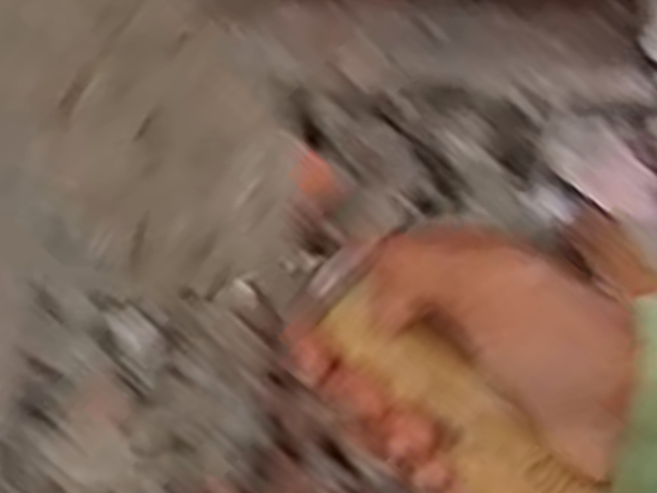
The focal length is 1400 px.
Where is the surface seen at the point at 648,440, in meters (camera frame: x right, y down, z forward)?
(0.096, 0.058, 0.418)

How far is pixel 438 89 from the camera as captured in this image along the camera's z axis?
1.761 metres

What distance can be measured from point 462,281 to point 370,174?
1.343m

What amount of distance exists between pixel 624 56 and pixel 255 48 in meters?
0.457

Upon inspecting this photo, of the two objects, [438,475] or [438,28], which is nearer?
[438,475]

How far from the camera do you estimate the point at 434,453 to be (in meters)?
0.441

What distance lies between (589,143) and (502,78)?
0.135 m

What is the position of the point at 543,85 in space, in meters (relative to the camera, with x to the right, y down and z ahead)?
(0.267, -0.199, 1.737)

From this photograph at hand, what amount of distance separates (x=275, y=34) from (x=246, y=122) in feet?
4.191

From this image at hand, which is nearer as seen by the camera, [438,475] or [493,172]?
[438,475]

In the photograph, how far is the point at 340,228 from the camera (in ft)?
5.441

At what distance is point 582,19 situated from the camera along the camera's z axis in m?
1.771

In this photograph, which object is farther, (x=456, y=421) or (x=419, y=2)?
(x=419, y=2)

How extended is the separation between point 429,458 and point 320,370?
0.046 meters

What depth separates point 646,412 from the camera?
414 mm

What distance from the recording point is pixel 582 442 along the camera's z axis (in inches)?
17.11

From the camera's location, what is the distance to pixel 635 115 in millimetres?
1709

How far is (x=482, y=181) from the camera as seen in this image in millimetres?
1714

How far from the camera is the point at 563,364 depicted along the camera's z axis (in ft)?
1.353

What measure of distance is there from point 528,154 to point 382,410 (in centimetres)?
133.7

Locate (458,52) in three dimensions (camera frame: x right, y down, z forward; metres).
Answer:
(0.164, -0.244, 1.763)
